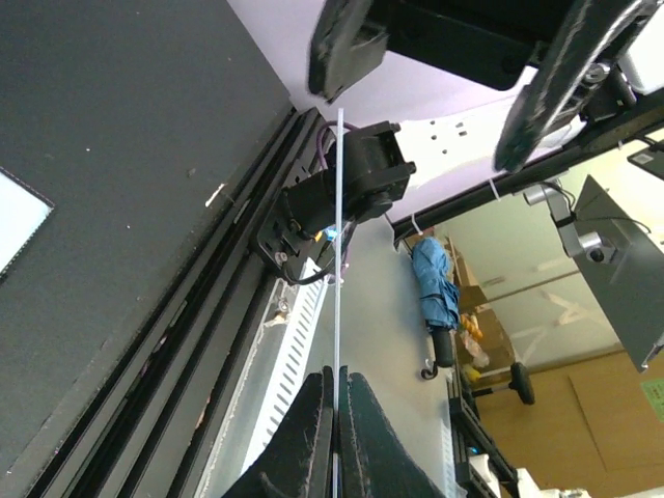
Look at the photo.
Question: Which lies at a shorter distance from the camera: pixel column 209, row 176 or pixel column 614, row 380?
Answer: pixel column 209, row 176

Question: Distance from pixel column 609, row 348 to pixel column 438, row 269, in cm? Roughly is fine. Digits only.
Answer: 386

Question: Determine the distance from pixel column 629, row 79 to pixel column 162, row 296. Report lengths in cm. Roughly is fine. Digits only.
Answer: 43

